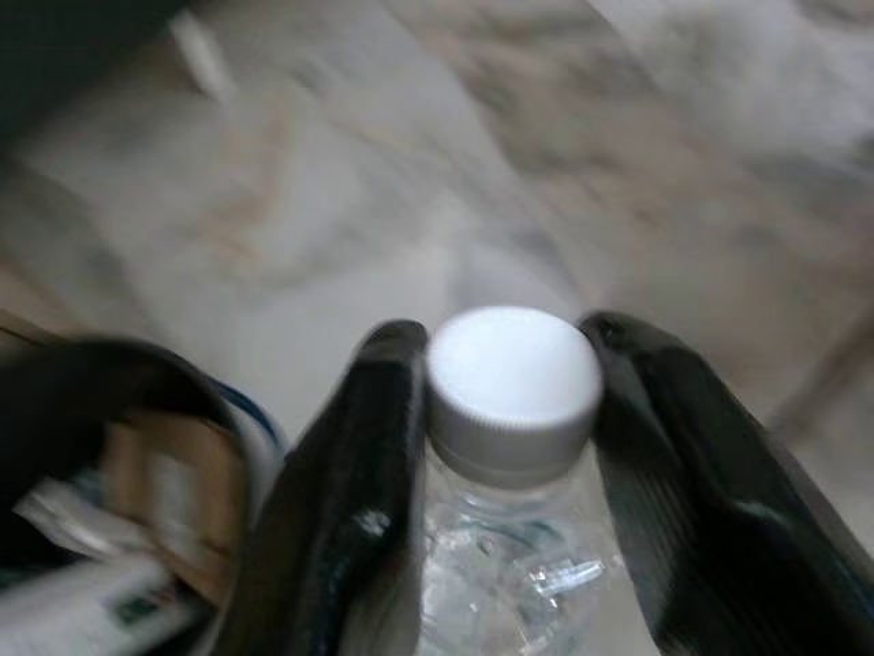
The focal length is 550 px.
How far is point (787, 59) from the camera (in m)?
0.99
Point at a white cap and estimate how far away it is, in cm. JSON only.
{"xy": [514, 375], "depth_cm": 8.2}
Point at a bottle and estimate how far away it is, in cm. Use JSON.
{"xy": [489, 492], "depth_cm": 9.0}
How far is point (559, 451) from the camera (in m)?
0.08
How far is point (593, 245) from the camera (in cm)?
85.9
